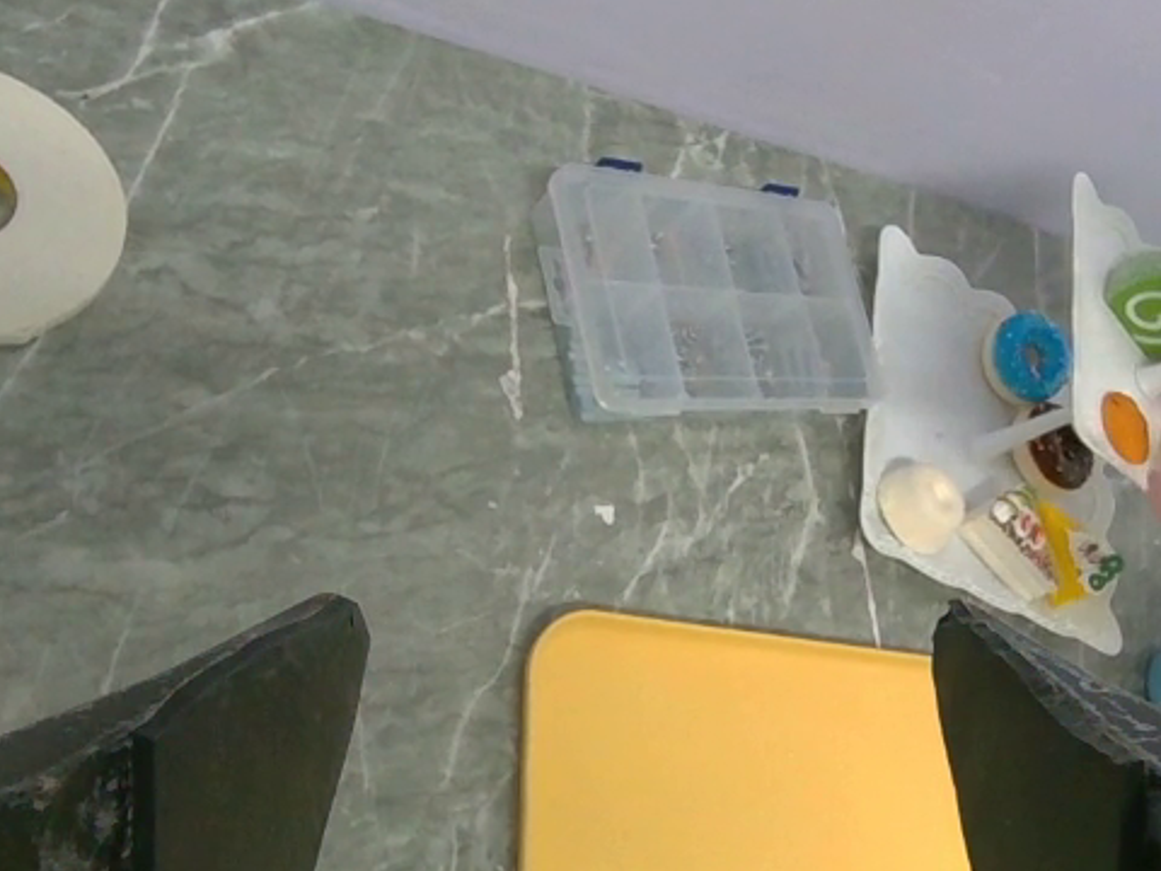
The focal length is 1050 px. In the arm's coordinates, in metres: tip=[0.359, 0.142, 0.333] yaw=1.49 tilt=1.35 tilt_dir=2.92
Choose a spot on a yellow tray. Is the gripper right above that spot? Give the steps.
Yellow tray: pixel (741, 802)
Spot straight below the gripper: (216, 826)
Offset right in the image ≈ 0.247 m
Offset up in the image ≈ 0.032 m
Image right, in the arm's axes = (cos(yaw), sin(yaw)) = (cos(1.49), sin(1.49)) = (0.081, 0.997)
Image up, in the arm's axes = (-sin(yaw), cos(yaw)) = (-0.997, 0.081)
Move = offset right · image right + offset up · image up = 0.247 · (0.081, 0.997) + 0.032 · (-0.997, 0.081) = (-0.012, 0.249) m
New position = tip + move = (0.359, 0.142) + (-0.012, 0.249) = (0.347, 0.391) m
Length of the move = √((-0.012)² + 0.249²) = 0.249 m
Lined up (within 0.02 m)? 0.249 ≥ 0.02, so no
